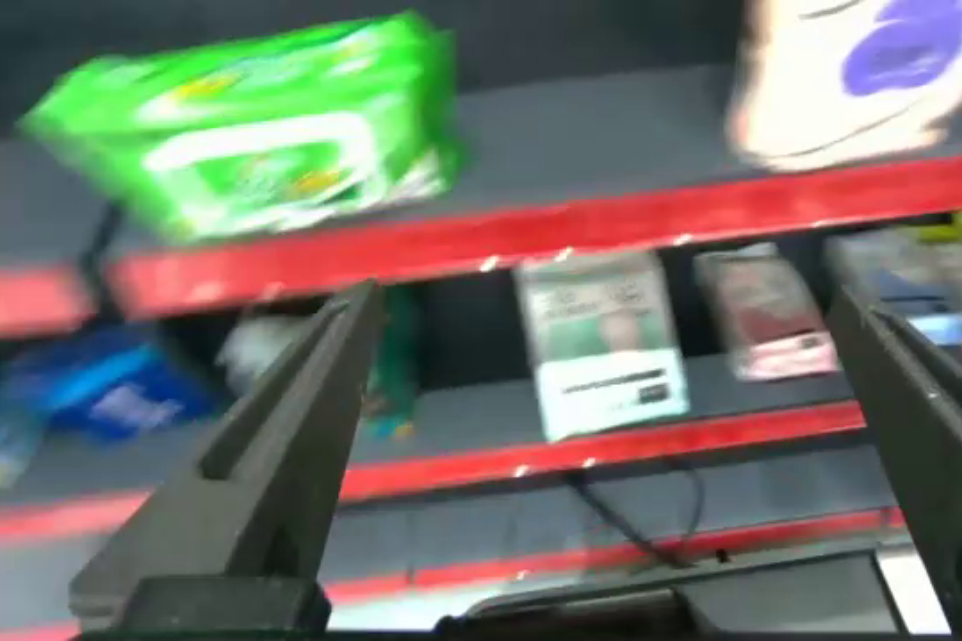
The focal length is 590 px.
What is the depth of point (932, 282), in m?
0.815
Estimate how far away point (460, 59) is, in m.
0.501
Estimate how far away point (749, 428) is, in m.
0.745
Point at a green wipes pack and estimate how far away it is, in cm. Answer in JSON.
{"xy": [268, 134], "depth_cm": 32.2}
